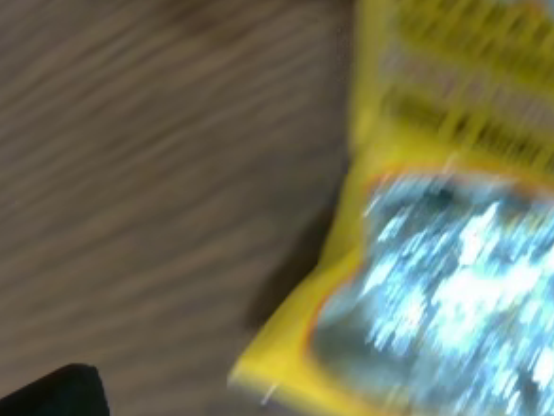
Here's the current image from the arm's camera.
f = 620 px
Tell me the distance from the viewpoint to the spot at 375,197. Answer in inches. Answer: 5 inches
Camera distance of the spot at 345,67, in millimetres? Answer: 160 millimetres
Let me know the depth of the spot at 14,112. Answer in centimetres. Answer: 20 centimetres
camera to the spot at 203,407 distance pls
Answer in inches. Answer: 9 inches
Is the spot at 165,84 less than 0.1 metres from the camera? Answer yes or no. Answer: no
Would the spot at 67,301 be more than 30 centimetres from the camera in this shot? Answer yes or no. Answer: no
